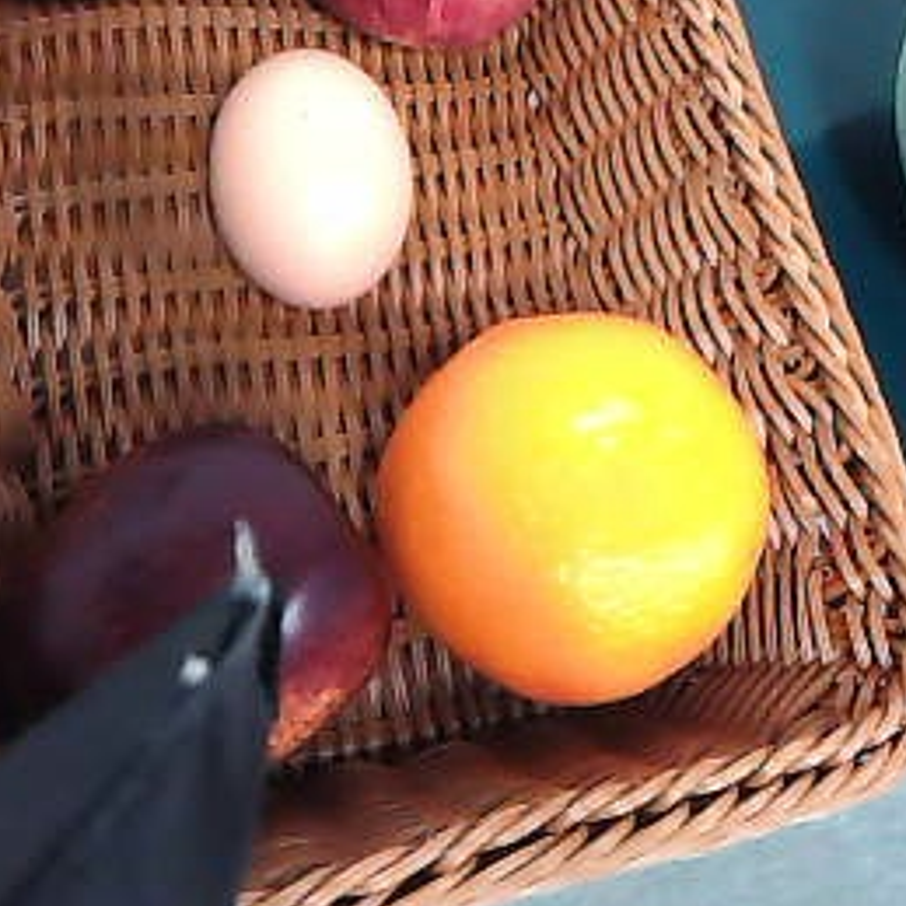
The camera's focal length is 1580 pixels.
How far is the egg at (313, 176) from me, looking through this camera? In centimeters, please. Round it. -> 34 centimeters
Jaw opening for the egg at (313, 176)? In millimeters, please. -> 43 millimeters
